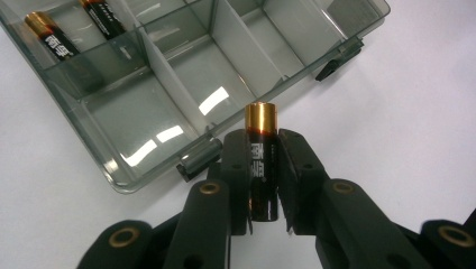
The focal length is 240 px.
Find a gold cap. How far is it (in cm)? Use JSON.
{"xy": [259, 111], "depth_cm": 9.3}
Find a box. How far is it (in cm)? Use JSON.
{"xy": [157, 85], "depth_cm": 15.7}
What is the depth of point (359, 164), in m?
0.18
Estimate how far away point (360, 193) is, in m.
0.07
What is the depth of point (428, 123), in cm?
20.2
